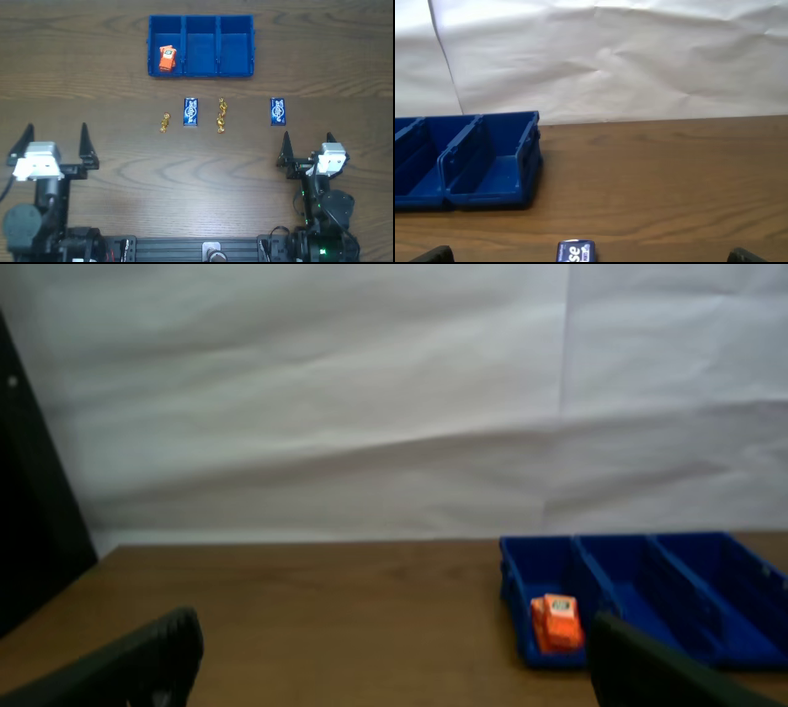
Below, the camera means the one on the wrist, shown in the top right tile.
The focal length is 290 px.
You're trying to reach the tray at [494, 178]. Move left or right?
left
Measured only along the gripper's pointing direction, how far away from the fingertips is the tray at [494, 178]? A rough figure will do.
30 cm
